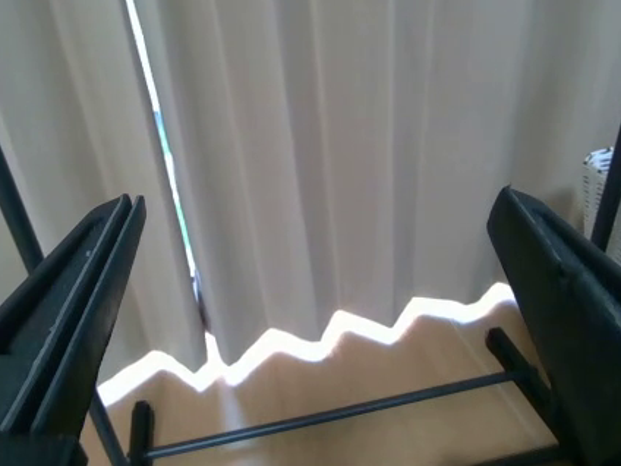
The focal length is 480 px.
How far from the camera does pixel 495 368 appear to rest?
37.62 inches

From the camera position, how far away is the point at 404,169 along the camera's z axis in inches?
33.68

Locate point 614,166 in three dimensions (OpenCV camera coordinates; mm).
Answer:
(380, -84, 618)

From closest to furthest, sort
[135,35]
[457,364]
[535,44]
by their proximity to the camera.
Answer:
[135,35], [535,44], [457,364]

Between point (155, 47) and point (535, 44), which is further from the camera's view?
point (535, 44)

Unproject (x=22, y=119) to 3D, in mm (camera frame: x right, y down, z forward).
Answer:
(-427, -169, 673)

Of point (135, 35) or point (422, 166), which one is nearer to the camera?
point (135, 35)

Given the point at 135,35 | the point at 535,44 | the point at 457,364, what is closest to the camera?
the point at 135,35

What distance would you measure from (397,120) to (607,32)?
369 mm

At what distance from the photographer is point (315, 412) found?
899mm

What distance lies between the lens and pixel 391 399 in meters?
0.906

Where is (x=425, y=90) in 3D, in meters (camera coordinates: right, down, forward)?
(0.189, -0.238, 0.800)

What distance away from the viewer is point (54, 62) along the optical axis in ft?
2.195

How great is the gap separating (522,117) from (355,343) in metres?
0.547

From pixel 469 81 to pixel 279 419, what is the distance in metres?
0.688

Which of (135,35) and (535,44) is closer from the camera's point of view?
(135,35)

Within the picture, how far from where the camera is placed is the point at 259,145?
78.4 cm

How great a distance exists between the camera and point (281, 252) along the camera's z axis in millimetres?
900

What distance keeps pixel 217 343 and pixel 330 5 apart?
2.166 ft

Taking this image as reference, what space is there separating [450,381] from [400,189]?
1.266ft

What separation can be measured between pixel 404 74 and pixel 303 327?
0.537 meters

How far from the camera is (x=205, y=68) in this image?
710mm

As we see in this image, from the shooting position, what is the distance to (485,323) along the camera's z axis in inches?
41.40
